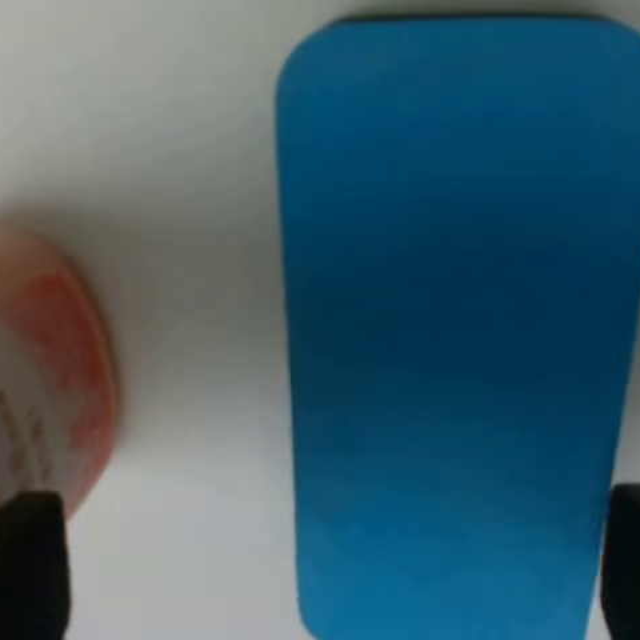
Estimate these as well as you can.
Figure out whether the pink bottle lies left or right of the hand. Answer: left
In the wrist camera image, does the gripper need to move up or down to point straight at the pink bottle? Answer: up
